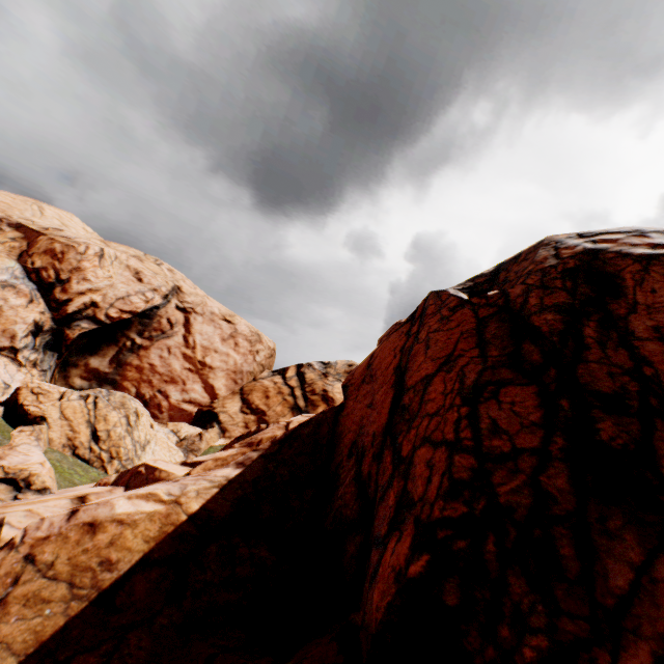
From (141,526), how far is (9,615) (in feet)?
9.35

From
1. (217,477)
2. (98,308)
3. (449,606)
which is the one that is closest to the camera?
(449,606)

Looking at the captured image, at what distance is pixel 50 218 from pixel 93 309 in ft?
52.7

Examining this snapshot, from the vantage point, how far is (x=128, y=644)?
7.66 meters

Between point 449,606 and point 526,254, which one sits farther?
point 526,254

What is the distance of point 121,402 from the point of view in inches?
1020

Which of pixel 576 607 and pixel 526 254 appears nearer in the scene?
pixel 576 607

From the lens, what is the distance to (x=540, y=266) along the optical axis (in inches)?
384

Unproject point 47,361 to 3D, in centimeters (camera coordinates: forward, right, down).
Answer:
(2991, -2565, 266)

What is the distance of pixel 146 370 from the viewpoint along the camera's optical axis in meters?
35.6

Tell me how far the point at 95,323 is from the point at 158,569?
30.4 meters

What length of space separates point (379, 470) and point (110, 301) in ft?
113

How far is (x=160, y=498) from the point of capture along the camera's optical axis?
10242 mm

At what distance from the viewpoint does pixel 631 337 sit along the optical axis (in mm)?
7312

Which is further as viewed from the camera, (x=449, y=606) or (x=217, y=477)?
(x=217, y=477)

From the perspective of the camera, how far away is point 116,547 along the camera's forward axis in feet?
29.3

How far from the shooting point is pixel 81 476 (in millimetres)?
19828

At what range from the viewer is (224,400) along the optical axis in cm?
3822

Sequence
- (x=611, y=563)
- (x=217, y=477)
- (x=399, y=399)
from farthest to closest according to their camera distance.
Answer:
(x=217, y=477) > (x=399, y=399) > (x=611, y=563)

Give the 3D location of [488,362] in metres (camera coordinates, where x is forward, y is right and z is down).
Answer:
(8.27, 3.89, 0.76)

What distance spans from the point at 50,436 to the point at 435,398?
2441 cm

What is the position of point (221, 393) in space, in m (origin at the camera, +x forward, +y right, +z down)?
(39.06, -13.00, 7.26)

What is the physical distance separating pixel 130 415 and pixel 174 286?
1869 centimetres
